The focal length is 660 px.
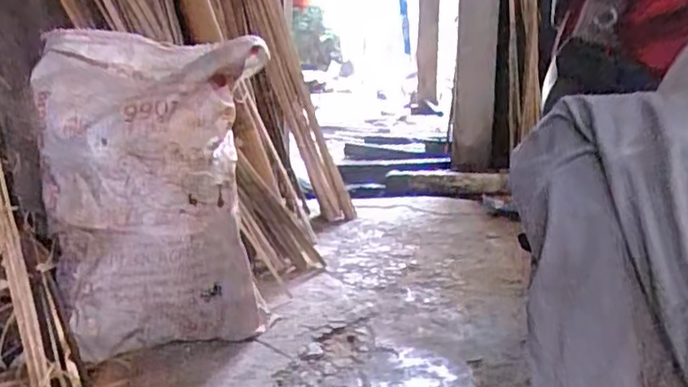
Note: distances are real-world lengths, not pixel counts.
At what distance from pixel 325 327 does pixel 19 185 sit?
29.86 inches

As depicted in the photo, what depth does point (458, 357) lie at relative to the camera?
141.8 cm

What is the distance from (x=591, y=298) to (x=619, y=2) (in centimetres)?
32.2

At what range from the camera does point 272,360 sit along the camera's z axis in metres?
1.45

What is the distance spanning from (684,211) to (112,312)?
1.11 m

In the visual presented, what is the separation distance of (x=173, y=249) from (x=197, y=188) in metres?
0.14

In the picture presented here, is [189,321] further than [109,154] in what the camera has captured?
Yes

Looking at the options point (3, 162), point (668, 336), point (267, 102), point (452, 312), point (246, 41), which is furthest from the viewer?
point (267, 102)

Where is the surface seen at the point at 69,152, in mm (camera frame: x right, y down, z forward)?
(-542, -81, 1303)

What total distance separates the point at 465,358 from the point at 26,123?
1.04 m

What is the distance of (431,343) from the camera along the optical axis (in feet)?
4.87

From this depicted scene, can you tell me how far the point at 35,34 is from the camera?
1.38 m

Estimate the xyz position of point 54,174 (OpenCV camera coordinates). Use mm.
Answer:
(-583, -38, 1329)

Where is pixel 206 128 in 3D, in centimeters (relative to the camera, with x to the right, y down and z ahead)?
(-29.4, -13.9, 141.4)

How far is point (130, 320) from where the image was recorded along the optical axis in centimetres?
135.4

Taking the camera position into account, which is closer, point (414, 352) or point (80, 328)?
point (80, 328)

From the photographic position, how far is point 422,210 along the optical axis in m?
2.87

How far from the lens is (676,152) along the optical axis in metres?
0.58

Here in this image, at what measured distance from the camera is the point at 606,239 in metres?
0.57

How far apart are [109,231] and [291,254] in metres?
0.92

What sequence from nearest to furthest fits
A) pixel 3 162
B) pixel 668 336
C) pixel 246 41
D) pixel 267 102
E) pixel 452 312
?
1. pixel 668 336
2. pixel 3 162
3. pixel 246 41
4. pixel 452 312
5. pixel 267 102

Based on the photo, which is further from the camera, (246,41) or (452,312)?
(452,312)

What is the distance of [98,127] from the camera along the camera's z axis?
4.186 feet
